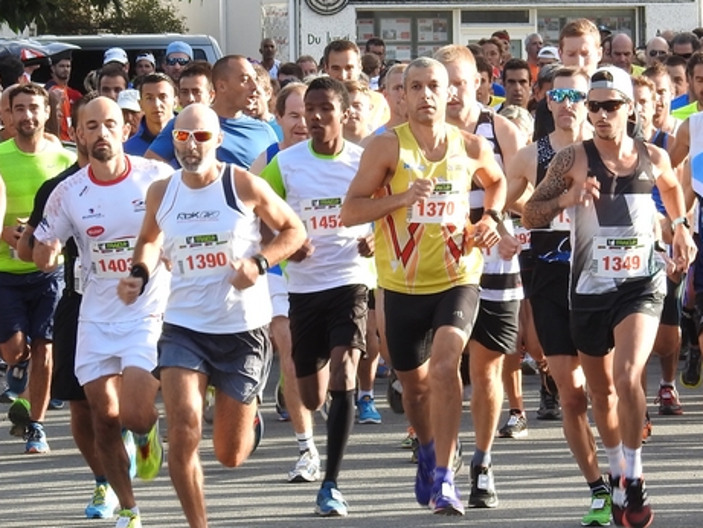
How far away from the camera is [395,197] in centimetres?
1769

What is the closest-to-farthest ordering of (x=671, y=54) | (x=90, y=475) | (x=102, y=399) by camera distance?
(x=102, y=399) → (x=90, y=475) → (x=671, y=54)

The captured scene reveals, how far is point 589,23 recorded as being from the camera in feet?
78.4

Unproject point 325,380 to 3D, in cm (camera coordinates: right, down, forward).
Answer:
(-12, 55, 1909)

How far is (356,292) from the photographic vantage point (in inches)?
744

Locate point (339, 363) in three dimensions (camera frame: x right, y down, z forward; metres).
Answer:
(-0.06, 0.46, 18.52)

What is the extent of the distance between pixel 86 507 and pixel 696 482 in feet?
9.70

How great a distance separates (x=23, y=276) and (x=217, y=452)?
5.27 m

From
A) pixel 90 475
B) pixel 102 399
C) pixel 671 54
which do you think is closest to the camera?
pixel 102 399

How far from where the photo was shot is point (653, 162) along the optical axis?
1777cm

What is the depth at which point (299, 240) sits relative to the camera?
16610 mm

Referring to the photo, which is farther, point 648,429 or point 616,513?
point 648,429

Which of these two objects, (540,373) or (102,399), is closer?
(102,399)

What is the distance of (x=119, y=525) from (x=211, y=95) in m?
7.67

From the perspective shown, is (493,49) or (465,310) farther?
(493,49)

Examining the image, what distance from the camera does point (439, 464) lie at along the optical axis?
18188 mm

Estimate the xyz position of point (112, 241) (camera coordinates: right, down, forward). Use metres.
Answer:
(-1.03, -0.10, 17.26)

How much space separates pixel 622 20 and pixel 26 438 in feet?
151

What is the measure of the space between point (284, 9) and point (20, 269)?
44274 millimetres

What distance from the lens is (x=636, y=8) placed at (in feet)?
222

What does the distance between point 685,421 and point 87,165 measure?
6703 millimetres

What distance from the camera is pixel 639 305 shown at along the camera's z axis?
56.8 ft

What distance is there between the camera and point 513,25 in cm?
6713
